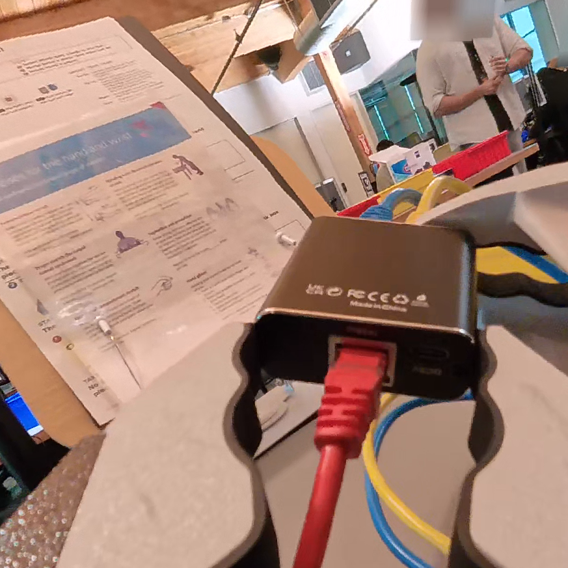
The distance between the lens and the board at x=79, y=208 is 53.8 cm.
Measured from the camera, the small black switch at x=370, y=282 is 13.3 cm away.
The actual distance between point x=151, y=438 and the small black switch at x=370, y=282 is close to 6.7 cm.
The image puts point x=88, y=120 at a depth of 60.1 cm.
In this image, the depth of point x=514, y=211 is roughly 15.7 cm.
Relative to the camera, point x=520, y=505 sits at a depth of 6.8 cm.
Depth comparison of point x=151, y=438 and point x=317, y=292: the farther is point x=317, y=292.
The distance from the camera to point x=181, y=153 comes out to 59.4 cm.
